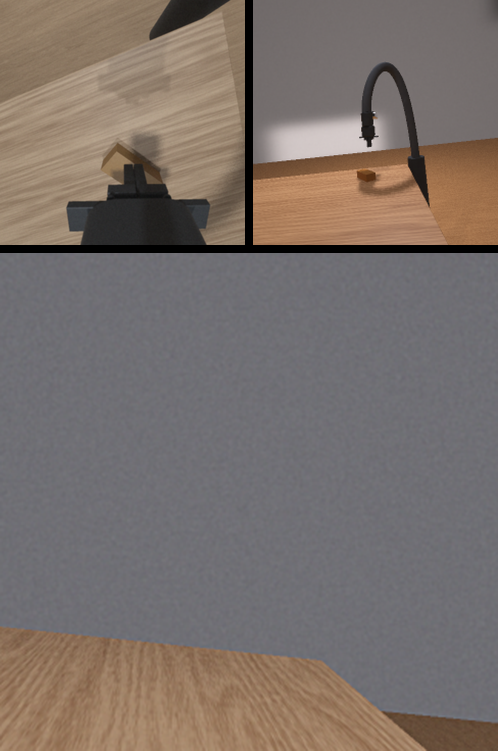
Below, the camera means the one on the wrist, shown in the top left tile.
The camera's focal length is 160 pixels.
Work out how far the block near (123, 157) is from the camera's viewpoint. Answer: 24.7 centimetres
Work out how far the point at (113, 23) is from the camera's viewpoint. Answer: 75.9 centimetres
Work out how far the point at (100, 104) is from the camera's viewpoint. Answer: 25.2 centimetres
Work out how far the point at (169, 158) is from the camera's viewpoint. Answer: 28.1 centimetres
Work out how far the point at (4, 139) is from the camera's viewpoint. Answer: 27.5 centimetres
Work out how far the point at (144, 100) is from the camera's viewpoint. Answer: 25.0 centimetres
